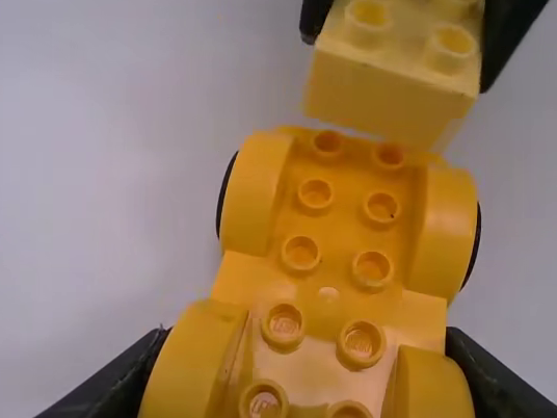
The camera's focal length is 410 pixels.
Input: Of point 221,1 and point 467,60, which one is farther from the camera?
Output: Point 221,1
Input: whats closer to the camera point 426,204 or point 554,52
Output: Point 426,204
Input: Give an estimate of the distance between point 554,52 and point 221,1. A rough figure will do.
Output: Roughly 0.14 m
